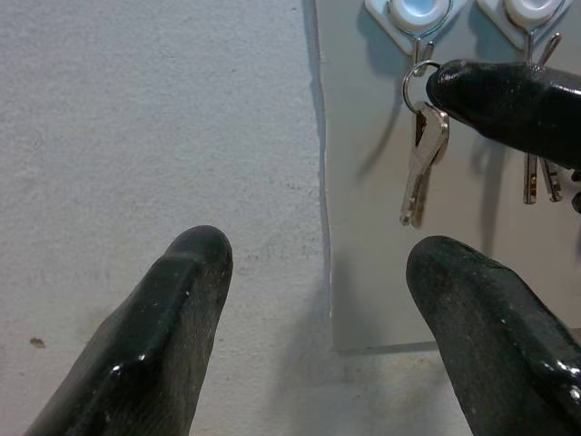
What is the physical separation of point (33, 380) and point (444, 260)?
0.886 ft

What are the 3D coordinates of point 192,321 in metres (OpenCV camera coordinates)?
(-0.019, 0.019, 0.069)

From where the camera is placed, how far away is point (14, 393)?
9.37 inches

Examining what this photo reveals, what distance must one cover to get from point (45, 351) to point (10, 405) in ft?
0.156

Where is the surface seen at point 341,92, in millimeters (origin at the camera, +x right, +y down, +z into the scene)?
(26, -68, 199)

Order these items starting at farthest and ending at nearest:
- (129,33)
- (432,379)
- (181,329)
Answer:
(432,379) > (129,33) > (181,329)

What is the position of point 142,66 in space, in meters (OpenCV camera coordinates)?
(-0.080, -0.080, 0.194)

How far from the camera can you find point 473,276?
0.242 feet

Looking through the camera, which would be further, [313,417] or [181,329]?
[313,417]

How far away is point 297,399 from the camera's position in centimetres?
24.7

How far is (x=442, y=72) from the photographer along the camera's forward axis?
13.1 centimetres

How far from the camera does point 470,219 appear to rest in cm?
21.7

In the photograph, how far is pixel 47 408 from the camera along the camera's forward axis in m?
0.054

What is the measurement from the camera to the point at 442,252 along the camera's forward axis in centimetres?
8.8

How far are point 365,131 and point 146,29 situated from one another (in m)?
0.127

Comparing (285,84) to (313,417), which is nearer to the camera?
(285,84)

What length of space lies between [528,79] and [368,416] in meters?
0.228

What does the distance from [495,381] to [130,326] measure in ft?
0.208

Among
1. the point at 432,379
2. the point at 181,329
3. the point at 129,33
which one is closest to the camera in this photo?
the point at 181,329

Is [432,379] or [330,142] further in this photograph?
[432,379]

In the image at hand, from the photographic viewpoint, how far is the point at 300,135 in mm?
206

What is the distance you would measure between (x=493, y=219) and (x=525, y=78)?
0.123 m

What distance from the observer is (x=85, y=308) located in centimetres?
22.6
